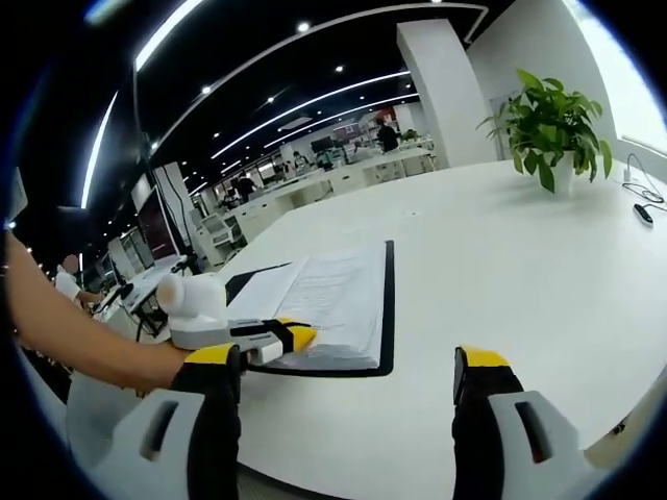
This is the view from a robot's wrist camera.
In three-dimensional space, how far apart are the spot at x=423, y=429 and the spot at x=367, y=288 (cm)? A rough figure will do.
about 23 cm

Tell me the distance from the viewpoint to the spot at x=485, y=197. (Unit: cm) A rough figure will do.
about 53 cm

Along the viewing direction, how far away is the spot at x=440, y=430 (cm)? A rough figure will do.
about 13 cm

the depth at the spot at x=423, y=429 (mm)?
about 137 mm

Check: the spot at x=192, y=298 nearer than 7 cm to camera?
nope

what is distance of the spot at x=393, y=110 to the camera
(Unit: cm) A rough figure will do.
about 540 cm

